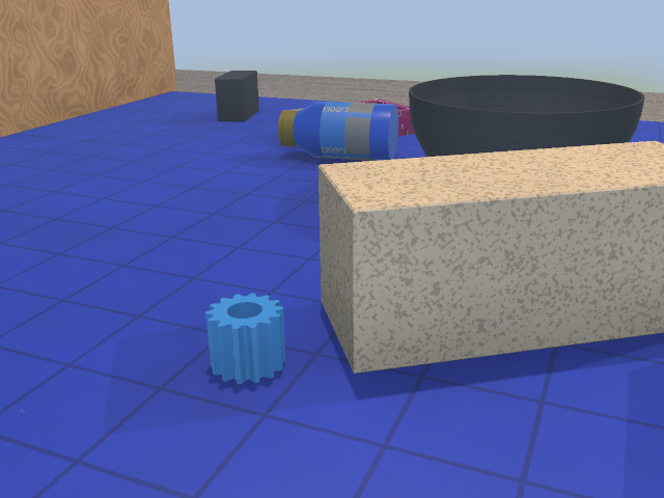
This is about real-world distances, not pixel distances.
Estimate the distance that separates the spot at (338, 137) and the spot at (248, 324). approx. 31.0 centimeters
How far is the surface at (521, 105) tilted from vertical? approx. 17°
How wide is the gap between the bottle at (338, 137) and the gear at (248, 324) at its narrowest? approx. 28.2 centimeters
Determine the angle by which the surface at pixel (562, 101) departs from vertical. approx. 10°
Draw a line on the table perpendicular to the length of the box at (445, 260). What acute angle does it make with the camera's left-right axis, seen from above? approx. 78°
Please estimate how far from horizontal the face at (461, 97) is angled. approx. 81°
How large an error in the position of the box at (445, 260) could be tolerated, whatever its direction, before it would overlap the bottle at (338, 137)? approx. 21.8 centimeters
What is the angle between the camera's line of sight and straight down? approx. 68°
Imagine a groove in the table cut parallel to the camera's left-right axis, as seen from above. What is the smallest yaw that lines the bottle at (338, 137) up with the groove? approx. 15°
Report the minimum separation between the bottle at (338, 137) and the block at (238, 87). approx. 13.5 centimeters
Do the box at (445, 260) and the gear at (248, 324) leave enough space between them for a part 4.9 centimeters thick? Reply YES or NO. NO
